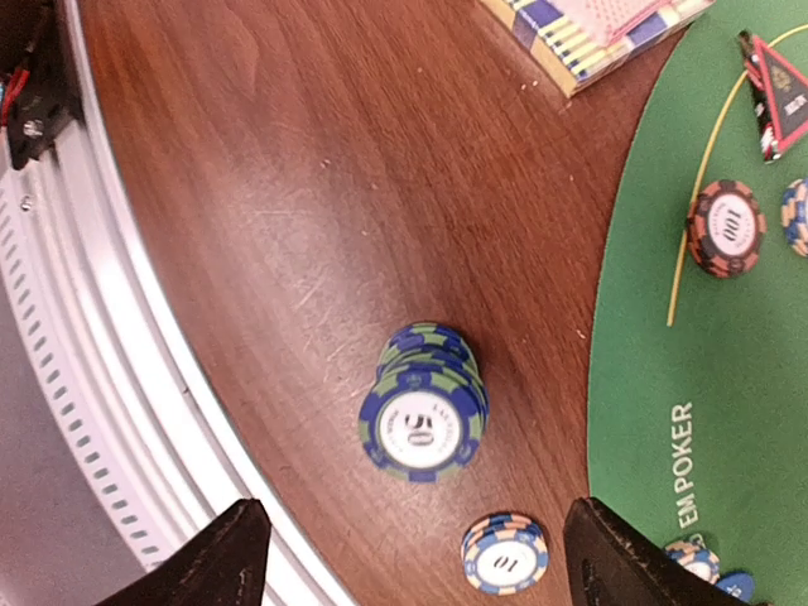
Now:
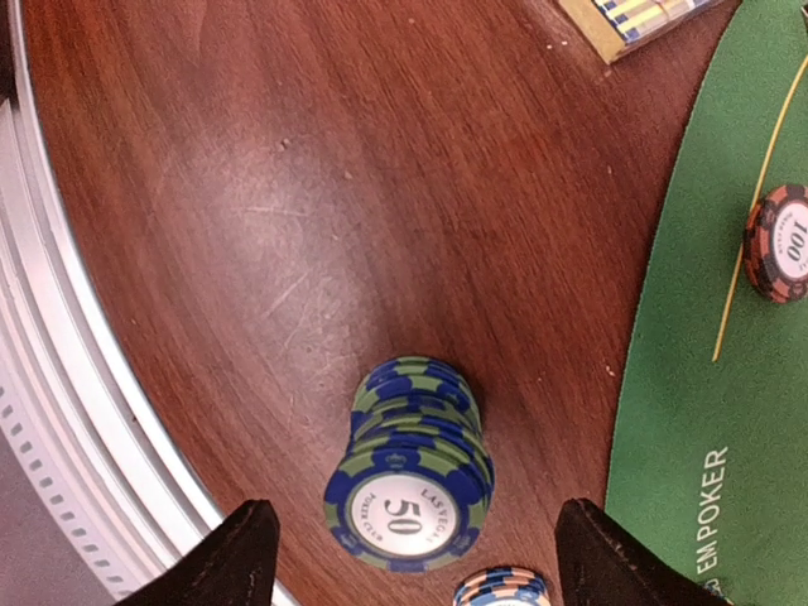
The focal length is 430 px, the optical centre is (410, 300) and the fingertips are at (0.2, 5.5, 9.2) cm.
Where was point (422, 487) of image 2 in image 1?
[433, 403]
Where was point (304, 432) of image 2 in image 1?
[338, 389]
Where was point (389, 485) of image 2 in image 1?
[409, 402]
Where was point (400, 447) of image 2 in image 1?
[417, 371]
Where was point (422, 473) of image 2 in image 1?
[433, 390]
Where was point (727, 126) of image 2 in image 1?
[669, 138]
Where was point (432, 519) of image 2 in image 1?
[441, 431]
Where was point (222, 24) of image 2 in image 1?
[273, 69]
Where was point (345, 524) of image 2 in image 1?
[374, 439]
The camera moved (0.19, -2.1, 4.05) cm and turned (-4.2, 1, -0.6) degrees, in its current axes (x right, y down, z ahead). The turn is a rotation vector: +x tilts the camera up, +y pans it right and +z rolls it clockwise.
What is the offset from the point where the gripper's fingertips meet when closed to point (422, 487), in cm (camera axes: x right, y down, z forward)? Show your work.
Same point in image 1: (433, 403)
Lens distortion: too large to triangulate
Depth by eye ≈ 9.2 cm
Right of the camera ≈ 0.3 cm
Down from the camera ≈ 4.3 cm
Offset = (right, down, depth) − fingertips = (0.3, 4.3, 9.2) − (0.2, 5.5, 9.2) = (0.1, -1.2, 0.0) cm
Between the fingers? maybe
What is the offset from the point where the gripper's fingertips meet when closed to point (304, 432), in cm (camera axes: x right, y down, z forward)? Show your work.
Same point in image 1: (338, 389)
Lens distortion: small
Corrected for the turn = (338, 389) rotated by (4.2, -1, 0.6) degrees = (330, 356)
Parallax in y = 356 − 432 = -76 px
Pixels from centre = 356 − 300 = 56 px
Depth = (focal length × move down − pixels from centre × move ahead) / parallax = (430 × (-2.1) − 56 × 4.05) / (-76) = (-903 − 226.8) / (-76) = -1129.8 / (-76) = 14.9 cm
Right of the camera ≈ -3.9 cm
Down from the camera ≈ 4.8 cm
Offset = (right, down, depth) − fingertips = (-3.9, 4.8, 14.9) − (0.2, 5.5, 9.2) = (-4.1, -0.7, 5.7) cm
Between the fingers? no
